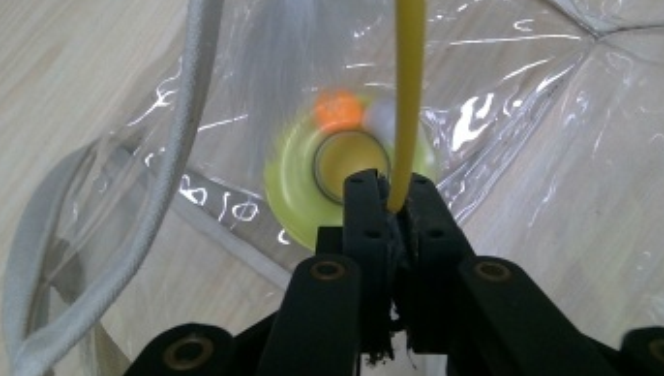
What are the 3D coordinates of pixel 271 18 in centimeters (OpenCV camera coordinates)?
(-3.7, -10.4, 25.9)

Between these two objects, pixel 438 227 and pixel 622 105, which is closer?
pixel 438 227

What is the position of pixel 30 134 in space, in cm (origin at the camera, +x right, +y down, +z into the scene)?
(-18.5, -3.3, 26.4)

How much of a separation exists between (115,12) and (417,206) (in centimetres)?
25.1

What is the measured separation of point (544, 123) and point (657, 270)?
0.386 ft

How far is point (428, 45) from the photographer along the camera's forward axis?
10.10 inches

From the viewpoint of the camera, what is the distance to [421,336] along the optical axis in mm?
84

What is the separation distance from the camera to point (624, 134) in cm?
25.6

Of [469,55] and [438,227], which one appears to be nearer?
[438,227]

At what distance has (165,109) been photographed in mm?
261

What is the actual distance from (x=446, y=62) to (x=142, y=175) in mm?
199

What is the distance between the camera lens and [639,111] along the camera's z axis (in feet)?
0.840

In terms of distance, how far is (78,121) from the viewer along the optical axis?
0.263 metres

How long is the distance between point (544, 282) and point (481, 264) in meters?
0.215

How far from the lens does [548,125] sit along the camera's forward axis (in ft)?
0.839

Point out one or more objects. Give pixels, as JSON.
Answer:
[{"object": "clear plastic bag", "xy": [558, 126]}]

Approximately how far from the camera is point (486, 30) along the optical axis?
0.839 feet
